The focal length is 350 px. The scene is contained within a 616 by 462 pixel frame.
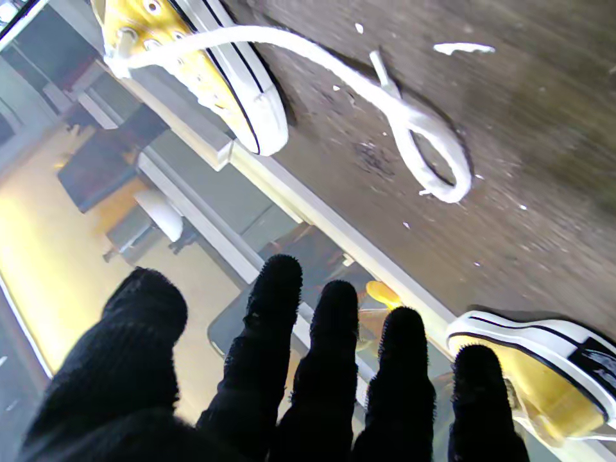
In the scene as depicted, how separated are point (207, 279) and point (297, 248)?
0.524 ft

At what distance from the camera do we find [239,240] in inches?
23.03

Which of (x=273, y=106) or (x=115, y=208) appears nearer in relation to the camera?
(x=273, y=106)

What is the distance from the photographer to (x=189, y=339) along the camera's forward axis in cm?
55.1

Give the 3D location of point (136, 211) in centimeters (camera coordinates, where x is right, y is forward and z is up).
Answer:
(-31.5, 64.7, 3.5)

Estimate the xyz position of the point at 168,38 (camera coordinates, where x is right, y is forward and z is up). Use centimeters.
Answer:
(-9.4, 24.1, 12.8)

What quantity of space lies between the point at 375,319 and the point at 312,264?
0.128m

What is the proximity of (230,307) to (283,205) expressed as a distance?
0.185 m

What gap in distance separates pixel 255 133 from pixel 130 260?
0.424m

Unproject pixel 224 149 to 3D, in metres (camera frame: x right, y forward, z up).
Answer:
(-0.152, 0.646, 0.147)

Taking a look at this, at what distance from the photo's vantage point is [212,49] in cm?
24.7

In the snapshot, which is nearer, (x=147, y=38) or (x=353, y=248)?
(x=147, y=38)

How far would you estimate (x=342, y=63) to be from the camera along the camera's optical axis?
0.186 metres

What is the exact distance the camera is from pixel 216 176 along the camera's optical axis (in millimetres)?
637

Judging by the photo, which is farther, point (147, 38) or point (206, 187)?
point (206, 187)

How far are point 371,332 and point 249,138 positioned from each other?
302 millimetres

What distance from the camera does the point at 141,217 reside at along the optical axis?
64.1 cm

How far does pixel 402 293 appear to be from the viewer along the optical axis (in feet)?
1.572

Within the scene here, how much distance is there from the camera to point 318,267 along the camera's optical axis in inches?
21.11

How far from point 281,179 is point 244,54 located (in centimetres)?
33.4

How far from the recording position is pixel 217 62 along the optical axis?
25.5 centimetres
